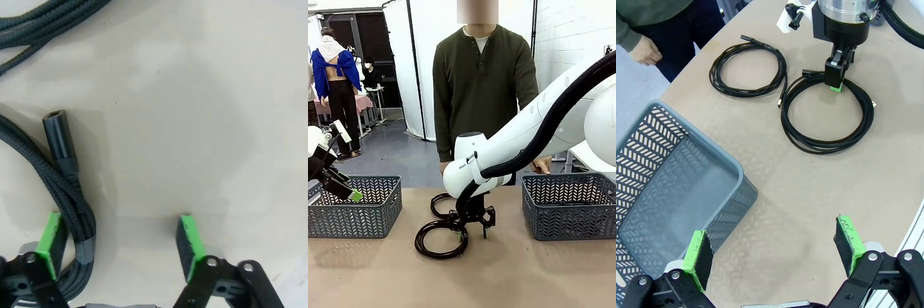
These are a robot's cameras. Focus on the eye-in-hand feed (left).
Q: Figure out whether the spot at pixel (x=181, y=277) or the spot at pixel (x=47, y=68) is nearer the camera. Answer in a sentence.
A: Of the spot at pixel (x=47, y=68) and the spot at pixel (x=181, y=277), the one in front from the camera's view is the spot at pixel (x=47, y=68).
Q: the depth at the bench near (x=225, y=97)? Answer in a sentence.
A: The distance between the camera and the bench near (x=225, y=97) comes out to 4.7 inches.
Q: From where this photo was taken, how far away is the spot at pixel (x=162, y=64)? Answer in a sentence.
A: From the lens, the spot at pixel (x=162, y=64) is about 4.4 inches away.
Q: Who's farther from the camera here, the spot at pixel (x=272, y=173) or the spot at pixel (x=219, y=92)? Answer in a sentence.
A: Checking the spot at pixel (x=272, y=173) against the spot at pixel (x=219, y=92), the farther from the camera turns out to be the spot at pixel (x=272, y=173).
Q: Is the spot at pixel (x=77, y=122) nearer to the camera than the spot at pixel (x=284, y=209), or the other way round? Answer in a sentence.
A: Between the spot at pixel (x=284, y=209) and the spot at pixel (x=77, y=122), the one closer to the camera is the spot at pixel (x=77, y=122).
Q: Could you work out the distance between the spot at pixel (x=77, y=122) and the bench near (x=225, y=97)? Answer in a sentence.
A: The direct distance between the spot at pixel (x=77, y=122) and the bench near (x=225, y=97) works out to 3.1 inches.
